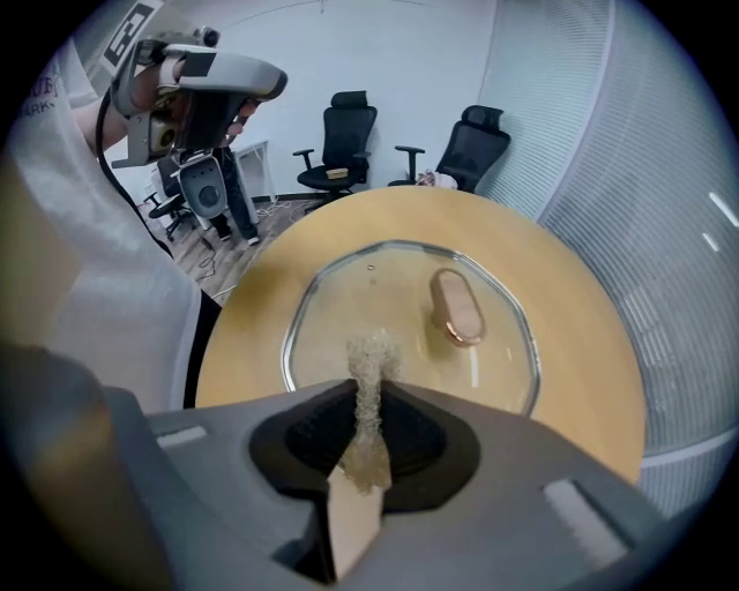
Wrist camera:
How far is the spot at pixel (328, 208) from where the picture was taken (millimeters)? 346 mm
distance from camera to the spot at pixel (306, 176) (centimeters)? 126.5 cm
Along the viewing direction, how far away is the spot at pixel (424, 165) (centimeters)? 151.4 cm
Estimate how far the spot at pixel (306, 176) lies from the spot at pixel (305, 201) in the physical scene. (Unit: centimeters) 60.0 cm
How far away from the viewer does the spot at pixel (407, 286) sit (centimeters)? 23.0 cm
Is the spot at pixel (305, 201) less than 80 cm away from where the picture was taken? No
